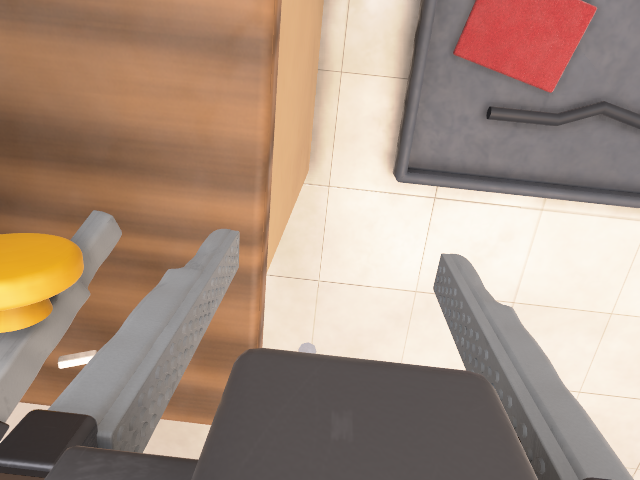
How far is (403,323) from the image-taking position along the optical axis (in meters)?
1.303

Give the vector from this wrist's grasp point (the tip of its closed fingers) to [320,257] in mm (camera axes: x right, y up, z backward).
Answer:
(-6, -45, -1069)

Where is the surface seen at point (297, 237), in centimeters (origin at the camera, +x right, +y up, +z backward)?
(-6.7, 0.7, -121.8)

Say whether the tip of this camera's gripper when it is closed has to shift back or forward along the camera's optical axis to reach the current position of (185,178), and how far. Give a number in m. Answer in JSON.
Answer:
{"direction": "forward", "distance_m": 0.087}

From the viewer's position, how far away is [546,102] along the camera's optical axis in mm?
1034

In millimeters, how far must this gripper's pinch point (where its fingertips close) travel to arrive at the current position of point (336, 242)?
1050

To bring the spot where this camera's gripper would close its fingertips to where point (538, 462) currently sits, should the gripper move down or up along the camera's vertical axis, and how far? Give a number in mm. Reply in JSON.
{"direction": "down", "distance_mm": 35}

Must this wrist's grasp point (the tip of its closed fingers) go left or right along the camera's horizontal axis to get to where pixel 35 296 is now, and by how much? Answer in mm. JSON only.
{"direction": "left", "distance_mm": 107}

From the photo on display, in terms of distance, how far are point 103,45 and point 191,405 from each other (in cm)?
25.6

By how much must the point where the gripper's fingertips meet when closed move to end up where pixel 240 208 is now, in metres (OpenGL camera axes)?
(-0.058, 0.028, -0.092)

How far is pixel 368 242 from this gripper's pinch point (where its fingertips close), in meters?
1.052

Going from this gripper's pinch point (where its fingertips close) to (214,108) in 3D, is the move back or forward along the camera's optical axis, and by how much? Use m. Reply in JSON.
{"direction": "forward", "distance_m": 0.071}

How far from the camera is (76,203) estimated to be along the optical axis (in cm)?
26.6

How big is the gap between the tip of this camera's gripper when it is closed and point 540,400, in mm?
92

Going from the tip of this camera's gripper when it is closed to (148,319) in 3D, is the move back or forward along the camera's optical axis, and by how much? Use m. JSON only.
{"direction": "back", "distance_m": 0.064}

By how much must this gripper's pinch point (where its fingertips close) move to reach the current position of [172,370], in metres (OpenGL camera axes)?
(-0.044, -0.024, 0.066)

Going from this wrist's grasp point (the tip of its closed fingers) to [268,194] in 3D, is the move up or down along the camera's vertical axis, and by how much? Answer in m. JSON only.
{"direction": "up", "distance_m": 0.038}

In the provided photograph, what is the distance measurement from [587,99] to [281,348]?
112.1cm

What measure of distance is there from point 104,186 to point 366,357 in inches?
47.65

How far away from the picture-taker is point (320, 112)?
1088mm
